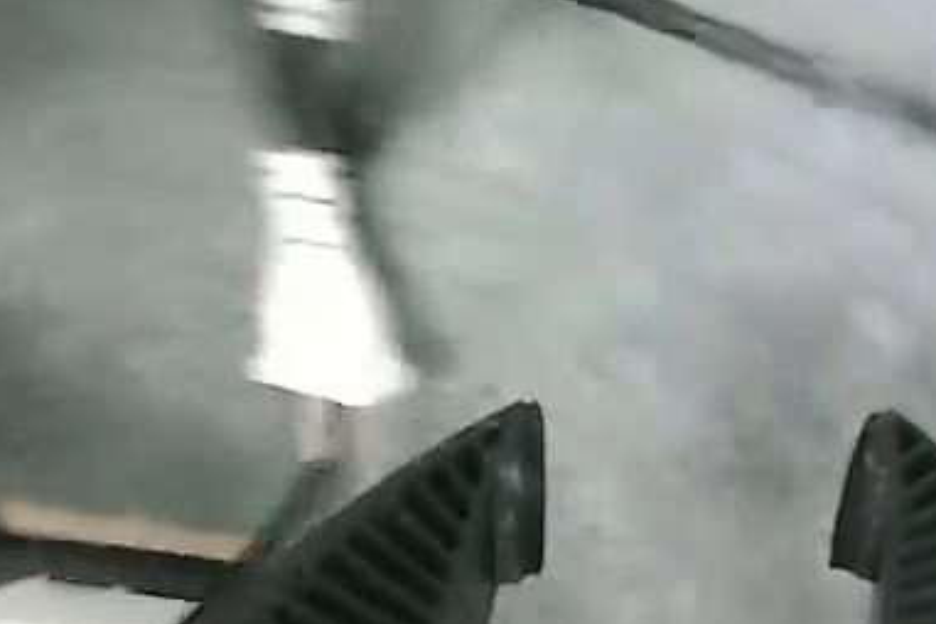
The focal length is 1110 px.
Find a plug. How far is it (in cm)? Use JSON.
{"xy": [325, 305], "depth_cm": 19.6}
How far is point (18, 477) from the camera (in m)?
0.201
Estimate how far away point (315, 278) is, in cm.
19.4
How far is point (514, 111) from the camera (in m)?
0.188
